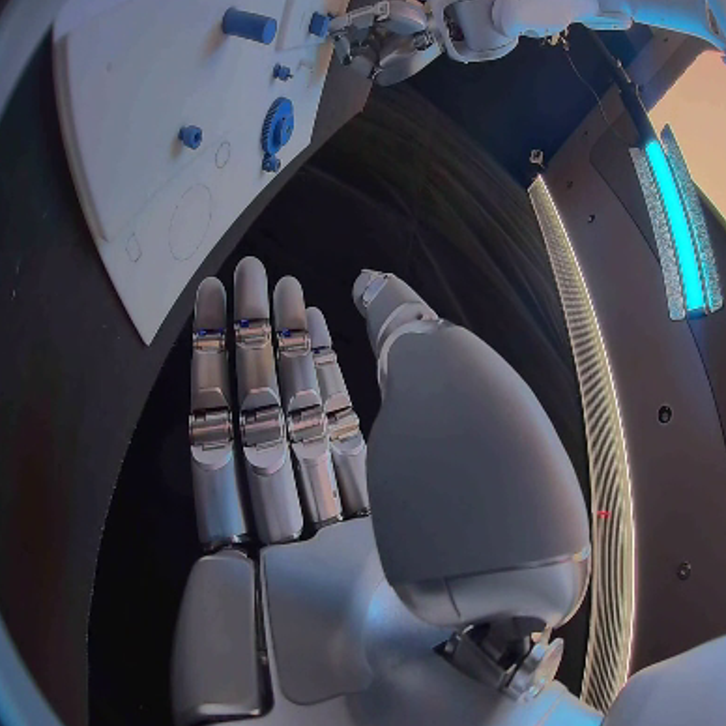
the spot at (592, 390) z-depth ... 1.33 m
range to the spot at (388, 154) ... 1.12 m
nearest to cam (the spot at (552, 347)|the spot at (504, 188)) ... the spot at (552, 347)
